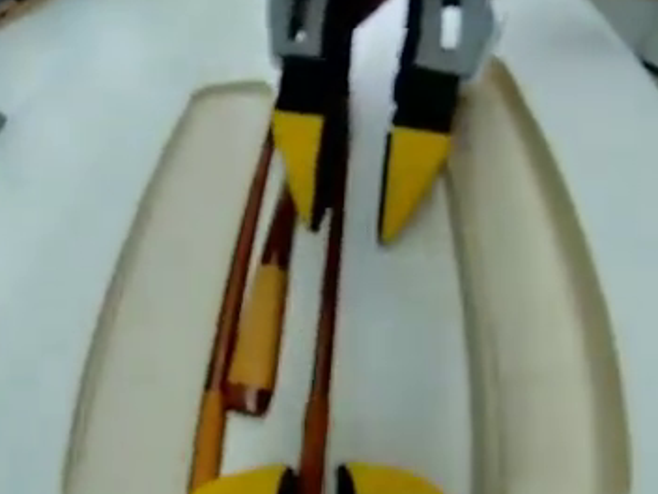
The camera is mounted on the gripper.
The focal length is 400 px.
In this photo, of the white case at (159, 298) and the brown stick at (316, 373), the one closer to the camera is the brown stick.
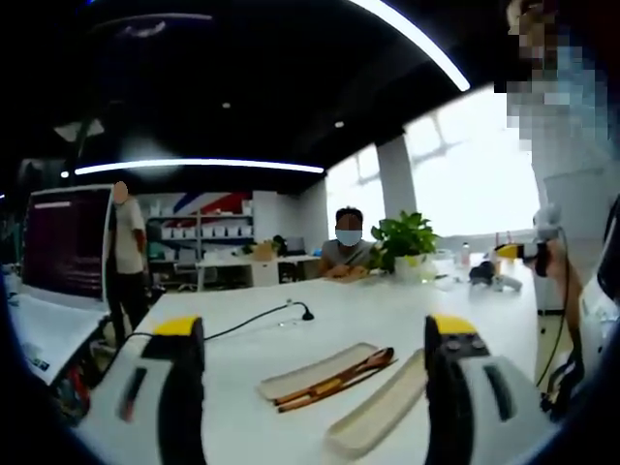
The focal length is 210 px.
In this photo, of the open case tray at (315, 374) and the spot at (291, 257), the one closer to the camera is the open case tray at (315, 374).
